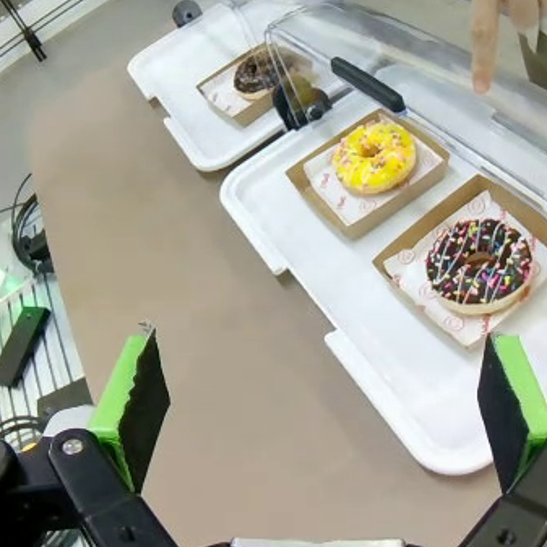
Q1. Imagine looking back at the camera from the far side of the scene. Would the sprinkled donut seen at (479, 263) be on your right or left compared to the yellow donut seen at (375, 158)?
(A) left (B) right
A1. A

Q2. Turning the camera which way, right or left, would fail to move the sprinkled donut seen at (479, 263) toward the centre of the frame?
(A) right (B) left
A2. B

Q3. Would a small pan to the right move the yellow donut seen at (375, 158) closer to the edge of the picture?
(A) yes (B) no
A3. B

